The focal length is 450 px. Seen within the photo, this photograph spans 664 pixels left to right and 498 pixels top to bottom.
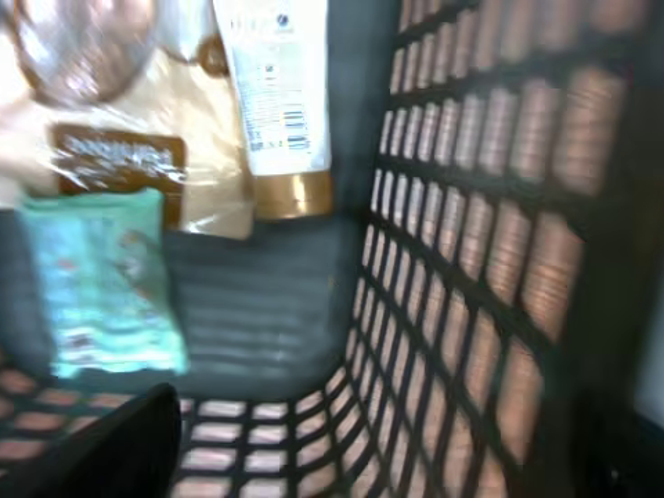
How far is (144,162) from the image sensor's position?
26.9 cm

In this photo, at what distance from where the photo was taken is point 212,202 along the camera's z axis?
276 millimetres

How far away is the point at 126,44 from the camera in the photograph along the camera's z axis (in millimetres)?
255

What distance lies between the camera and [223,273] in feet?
0.970

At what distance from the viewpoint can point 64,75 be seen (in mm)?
256

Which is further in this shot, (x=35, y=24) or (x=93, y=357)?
(x=93, y=357)

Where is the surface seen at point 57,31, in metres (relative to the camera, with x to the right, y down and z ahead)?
(-0.147, -0.117, 0.252)

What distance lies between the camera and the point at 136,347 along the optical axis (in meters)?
0.293

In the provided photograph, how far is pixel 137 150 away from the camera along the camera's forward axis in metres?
0.267

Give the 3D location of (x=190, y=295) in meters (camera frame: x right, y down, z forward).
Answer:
(-0.090, 0.030, 0.297)

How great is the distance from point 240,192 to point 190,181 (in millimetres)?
29

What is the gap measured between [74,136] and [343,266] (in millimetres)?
172

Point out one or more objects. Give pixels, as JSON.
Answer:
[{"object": "teal pack", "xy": [105, 282]}, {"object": "tube", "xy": [275, 103]}, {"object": "clear bag", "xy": [105, 152]}]

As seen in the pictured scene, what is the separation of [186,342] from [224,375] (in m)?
0.034

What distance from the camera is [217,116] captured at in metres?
0.266

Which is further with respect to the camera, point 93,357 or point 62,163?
point 93,357

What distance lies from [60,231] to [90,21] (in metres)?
0.117
